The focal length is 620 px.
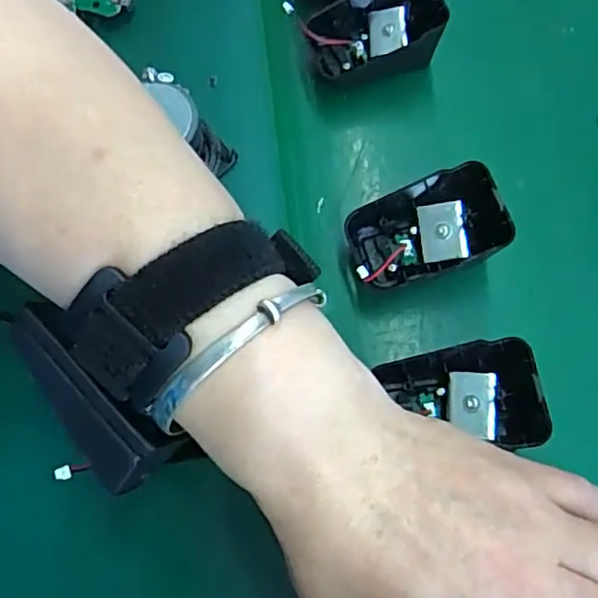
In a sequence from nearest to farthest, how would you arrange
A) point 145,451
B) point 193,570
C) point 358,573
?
1. point 358,573
2. point 145,451
3. point 193,570

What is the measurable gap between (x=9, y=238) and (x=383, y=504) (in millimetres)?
137

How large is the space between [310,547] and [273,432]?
0.035 metres

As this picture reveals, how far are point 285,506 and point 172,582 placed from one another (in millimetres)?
97

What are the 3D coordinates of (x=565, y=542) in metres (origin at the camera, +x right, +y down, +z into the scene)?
(0.081, 0.074, 0.189)

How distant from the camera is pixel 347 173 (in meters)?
0.321

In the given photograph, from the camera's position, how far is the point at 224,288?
179 millimetres

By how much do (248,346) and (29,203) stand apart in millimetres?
74

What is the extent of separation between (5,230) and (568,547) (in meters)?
0.195

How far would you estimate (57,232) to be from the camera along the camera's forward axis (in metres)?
0.177

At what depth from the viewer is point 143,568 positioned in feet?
0.825

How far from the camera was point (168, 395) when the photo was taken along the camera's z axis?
18.0 cm

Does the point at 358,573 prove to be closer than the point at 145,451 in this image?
Yes

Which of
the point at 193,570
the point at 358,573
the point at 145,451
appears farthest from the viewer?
the point at 193,570

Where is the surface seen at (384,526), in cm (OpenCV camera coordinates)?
(2.4, 6.4, 17.8)

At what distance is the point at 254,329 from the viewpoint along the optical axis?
0.178 metres

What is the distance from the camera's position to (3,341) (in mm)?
296

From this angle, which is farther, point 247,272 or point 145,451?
point 145,451

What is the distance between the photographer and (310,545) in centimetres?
18.0

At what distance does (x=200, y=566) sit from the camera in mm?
249

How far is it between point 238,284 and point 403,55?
0.620 ft

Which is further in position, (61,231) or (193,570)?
(193,570)

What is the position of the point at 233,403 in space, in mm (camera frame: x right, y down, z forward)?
(-18, 29, 176)
